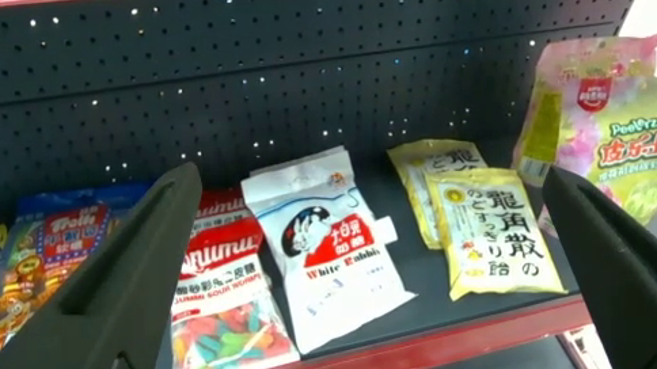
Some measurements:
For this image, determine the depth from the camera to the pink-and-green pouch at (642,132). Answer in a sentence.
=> That's 47.1 cm.
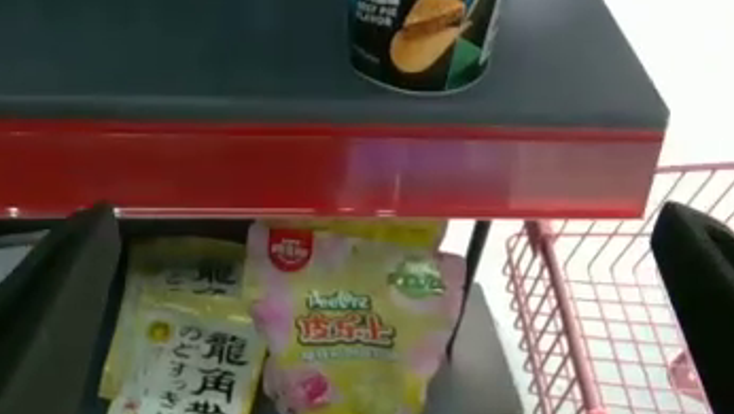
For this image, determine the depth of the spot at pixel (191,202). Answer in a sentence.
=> That's 28.7 cm.
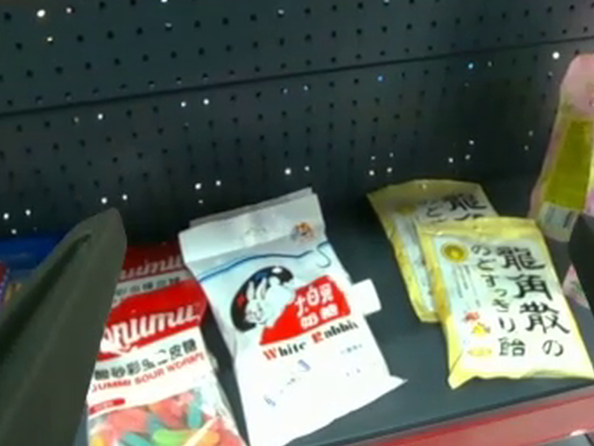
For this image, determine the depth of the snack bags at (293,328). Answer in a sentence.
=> That's 50.0 cm.
